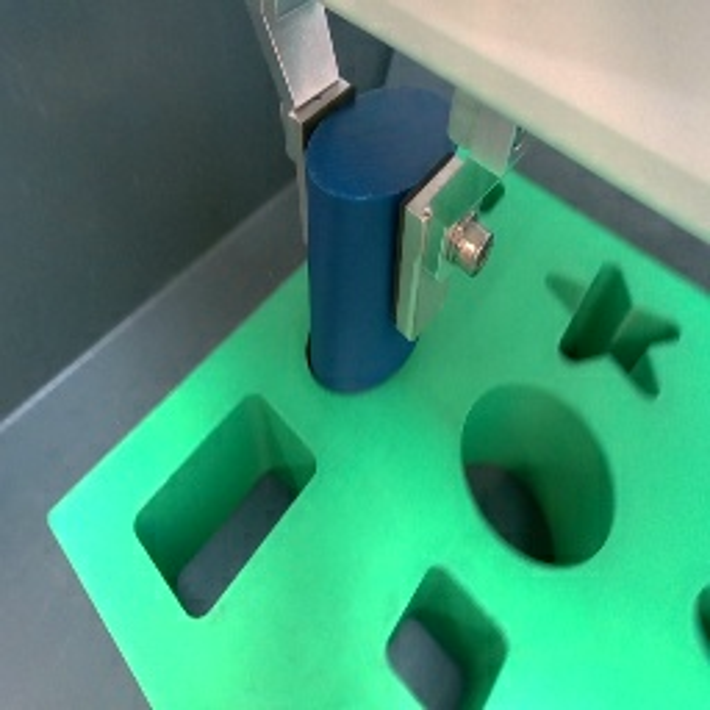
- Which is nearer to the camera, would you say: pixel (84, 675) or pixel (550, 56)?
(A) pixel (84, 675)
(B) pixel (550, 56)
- (B)
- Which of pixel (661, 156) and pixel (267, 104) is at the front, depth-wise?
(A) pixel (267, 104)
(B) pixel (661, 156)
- (B)
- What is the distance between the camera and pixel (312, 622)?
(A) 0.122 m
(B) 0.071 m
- (A)
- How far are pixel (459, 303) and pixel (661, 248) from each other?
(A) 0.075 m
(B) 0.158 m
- (B)
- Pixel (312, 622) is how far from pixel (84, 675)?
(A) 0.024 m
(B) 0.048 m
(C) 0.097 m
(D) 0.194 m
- (C)
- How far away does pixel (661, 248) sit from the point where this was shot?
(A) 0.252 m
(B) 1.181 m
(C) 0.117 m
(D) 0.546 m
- (A)
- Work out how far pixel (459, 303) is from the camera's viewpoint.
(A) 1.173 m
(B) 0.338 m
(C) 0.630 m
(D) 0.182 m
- (D)
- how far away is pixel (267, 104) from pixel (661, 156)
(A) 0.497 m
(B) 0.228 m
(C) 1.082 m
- (B)
